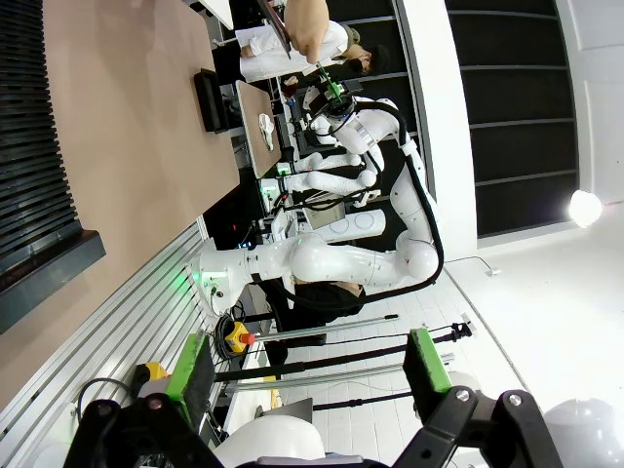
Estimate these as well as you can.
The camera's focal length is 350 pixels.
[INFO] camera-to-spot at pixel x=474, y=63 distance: 4.23 m.
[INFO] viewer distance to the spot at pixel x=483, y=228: 5.12 m.
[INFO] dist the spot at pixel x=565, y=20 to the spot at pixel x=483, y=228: 3.77 m.
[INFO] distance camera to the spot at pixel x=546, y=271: 4.02 m.
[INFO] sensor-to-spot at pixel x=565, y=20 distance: 3.67 m.
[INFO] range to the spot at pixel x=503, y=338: 3.19 m.
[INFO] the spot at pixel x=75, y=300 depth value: 0.34 m.
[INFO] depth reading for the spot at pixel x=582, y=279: 3.61 m.
